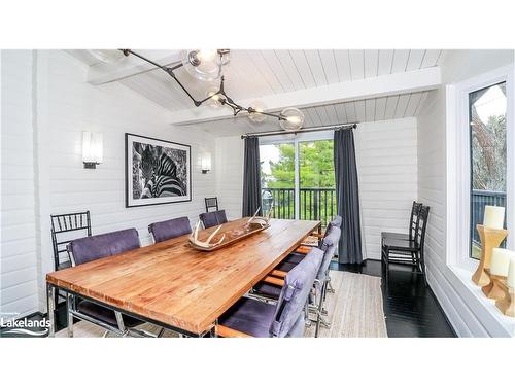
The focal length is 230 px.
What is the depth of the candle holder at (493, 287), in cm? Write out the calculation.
Endpoints: (499, 275), (490, 298)
Physical size ≈ 15.6 cm
Size in the image = √((499 - 490)² + (298 - 275)²) = 25 px
Depth = focal length · physical size / size in the image = 230 · 15.6 / 25 = 143.5 cm
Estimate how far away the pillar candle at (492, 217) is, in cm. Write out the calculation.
Endpoints: (494, 205), (494, 229)
Physical size ≈ 15.3 cm
Size in the image = 229 - 205 = 24 px
Depth = focal length · physical size / size in the image = 230 · 15.3 / 24 = 146.6 cm
